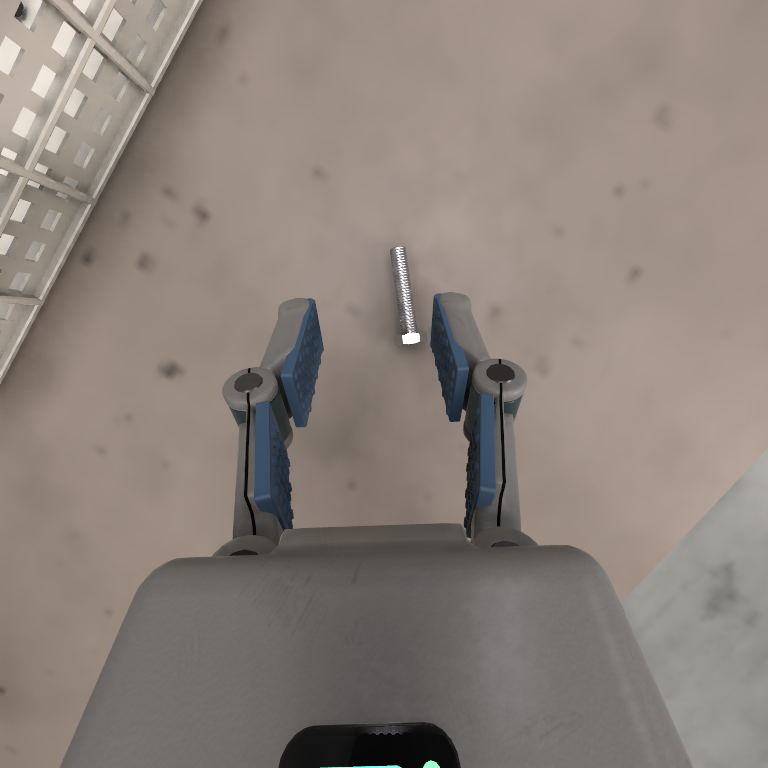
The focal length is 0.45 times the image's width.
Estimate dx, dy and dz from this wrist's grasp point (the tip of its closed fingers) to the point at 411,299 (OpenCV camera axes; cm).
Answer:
(1.9, -3.4, 7.8)

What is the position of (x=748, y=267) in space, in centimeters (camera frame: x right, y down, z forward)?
(21.4, -6.8, 21.3)

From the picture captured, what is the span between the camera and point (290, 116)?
211mm

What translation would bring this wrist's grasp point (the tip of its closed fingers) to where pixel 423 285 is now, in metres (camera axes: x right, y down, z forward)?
(0.027, -0.045, 0.086)

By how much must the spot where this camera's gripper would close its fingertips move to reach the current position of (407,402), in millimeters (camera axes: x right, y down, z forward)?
(18, 27, 98)

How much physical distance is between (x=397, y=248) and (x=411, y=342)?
5.5cm

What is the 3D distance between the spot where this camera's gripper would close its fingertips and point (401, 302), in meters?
0.085

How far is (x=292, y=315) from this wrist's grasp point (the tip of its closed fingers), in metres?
0.031

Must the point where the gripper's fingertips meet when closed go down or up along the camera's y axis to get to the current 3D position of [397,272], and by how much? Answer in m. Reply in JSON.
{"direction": "up", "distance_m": 0.049}

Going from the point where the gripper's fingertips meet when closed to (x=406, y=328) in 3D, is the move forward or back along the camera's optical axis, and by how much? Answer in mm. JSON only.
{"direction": "forward", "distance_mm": 78}

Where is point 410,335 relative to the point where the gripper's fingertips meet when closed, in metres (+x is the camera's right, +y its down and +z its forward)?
(0.018, -0.013, 0.074)

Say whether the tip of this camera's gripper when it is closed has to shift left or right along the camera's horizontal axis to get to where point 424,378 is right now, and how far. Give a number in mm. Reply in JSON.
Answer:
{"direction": "right", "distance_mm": 29}

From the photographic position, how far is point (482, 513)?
0.080 meters

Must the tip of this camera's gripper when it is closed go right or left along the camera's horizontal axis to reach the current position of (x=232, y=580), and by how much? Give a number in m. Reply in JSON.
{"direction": "left", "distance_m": 0.019}

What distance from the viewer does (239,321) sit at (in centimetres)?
22.9

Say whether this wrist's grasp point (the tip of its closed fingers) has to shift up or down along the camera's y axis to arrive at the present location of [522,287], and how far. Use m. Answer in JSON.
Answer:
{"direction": "up", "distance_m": 0.043}

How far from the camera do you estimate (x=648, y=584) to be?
0.909 metres

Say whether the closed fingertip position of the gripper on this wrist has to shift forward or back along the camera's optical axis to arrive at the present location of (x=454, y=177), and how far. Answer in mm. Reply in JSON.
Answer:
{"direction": "forward", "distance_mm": 77}
